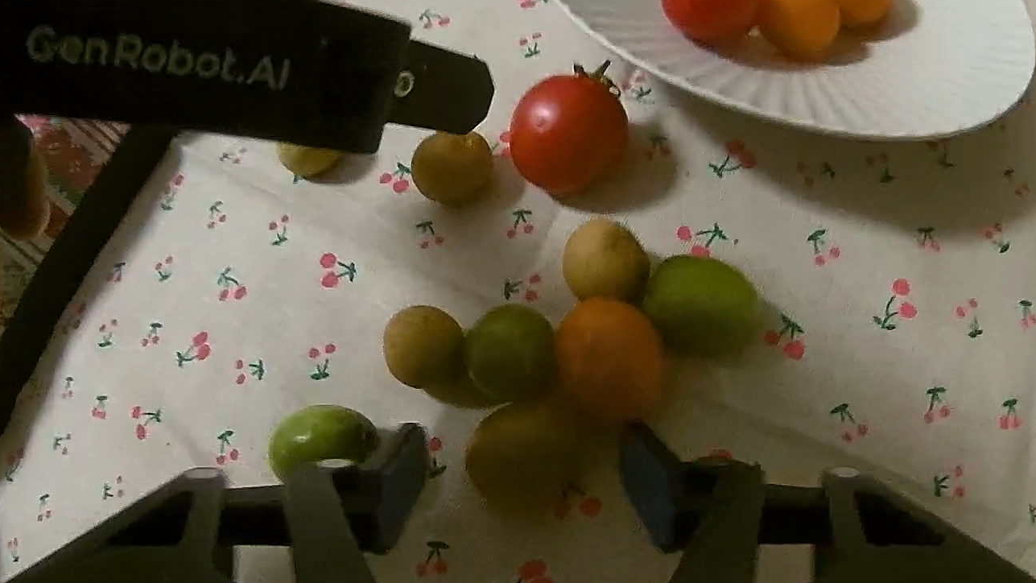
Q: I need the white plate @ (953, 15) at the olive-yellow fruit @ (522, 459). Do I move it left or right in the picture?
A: left
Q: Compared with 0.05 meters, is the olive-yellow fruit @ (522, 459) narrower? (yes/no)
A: yes
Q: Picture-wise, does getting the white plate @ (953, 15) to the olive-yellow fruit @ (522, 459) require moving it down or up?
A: down
